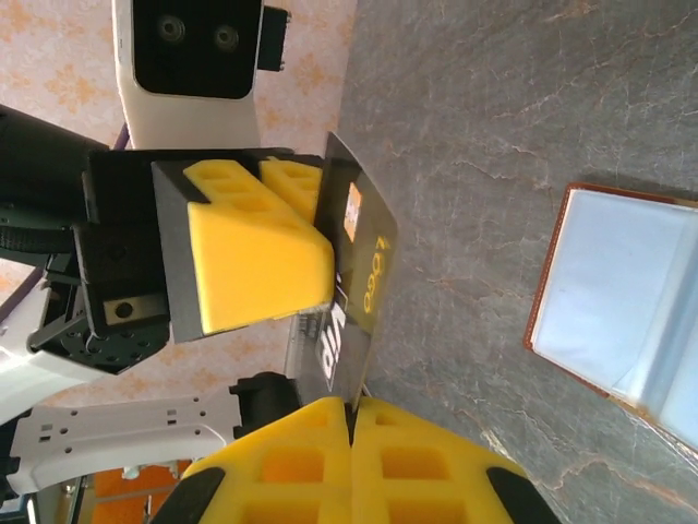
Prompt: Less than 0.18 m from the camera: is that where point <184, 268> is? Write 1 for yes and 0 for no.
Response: 1

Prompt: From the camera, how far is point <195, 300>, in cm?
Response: Looks like 11.2 cm.

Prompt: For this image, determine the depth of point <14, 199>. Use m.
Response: The camera is 0.178 m from point <14, 199>.

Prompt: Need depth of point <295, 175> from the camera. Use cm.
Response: Its depth is about 14.3 cm.

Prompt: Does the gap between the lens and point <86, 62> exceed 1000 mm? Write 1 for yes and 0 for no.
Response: 0

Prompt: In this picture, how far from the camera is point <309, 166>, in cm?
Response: Estimated at 15.1 cm.

